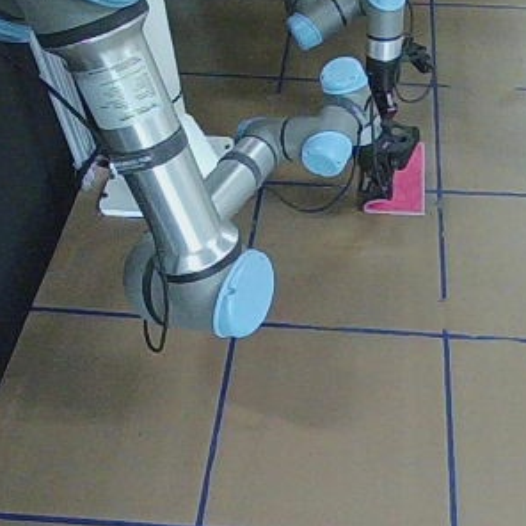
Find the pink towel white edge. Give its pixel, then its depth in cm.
(409, 198), 144.6 cm
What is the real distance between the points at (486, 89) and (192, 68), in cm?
76.9
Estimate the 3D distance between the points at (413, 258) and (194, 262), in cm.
65.5
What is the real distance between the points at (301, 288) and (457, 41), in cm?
98.4
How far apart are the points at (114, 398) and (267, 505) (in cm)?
34.1
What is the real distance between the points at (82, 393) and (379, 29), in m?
0.913
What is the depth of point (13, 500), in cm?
105.2
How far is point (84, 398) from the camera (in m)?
1.161
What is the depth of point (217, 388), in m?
1.170
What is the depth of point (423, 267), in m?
1.342
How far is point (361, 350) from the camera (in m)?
1.223
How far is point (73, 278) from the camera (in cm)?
131.4
